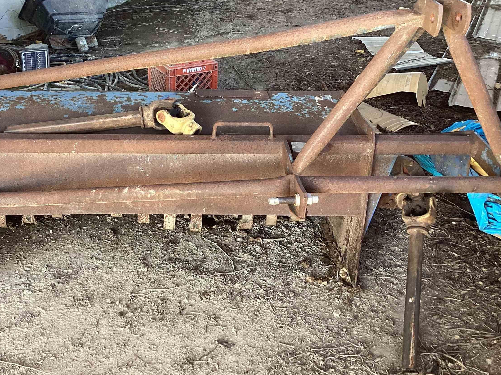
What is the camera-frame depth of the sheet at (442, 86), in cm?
421.5
